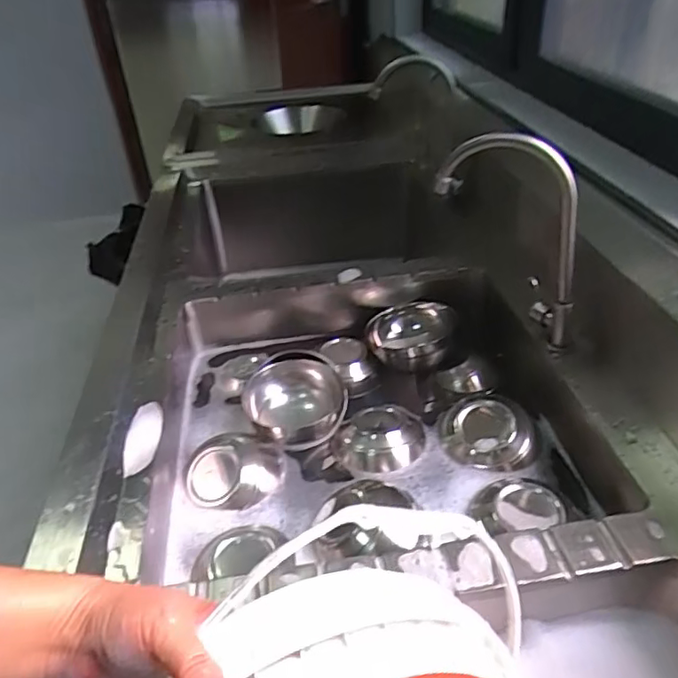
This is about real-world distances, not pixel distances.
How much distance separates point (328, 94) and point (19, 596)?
190.5 cm

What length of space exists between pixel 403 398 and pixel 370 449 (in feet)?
0.568

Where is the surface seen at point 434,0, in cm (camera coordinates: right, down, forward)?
(28.0, -99.5, 170.1)

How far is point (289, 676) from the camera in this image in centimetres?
29.9

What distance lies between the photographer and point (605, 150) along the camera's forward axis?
1040mm

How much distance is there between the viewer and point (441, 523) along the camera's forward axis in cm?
40.0

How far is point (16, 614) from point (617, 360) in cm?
77.5

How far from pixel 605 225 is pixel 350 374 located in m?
0.422

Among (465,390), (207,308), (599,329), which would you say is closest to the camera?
(599,329)

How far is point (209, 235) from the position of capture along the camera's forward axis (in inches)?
59.34

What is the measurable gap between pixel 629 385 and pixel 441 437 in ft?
0.942

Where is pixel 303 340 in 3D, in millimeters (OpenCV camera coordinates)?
(-60, 2, 998)

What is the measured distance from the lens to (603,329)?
31.68 inches

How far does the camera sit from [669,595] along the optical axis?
559 millimetres

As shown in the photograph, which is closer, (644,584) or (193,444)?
(644,584)

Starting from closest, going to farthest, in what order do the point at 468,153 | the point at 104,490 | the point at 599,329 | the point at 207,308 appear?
the point at 104,490 < the point at 468,153 < the point at 599,329 < the point at 207,308

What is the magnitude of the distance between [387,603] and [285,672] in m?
0.074

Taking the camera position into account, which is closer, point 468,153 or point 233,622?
point 233,622

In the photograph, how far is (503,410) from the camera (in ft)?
2.481

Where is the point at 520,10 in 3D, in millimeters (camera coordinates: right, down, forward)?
(353, -639, 1125)

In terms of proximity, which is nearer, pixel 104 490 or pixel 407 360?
pixel 104 490

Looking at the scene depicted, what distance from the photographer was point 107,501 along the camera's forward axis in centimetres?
60.5

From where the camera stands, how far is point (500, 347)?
0.932 metres
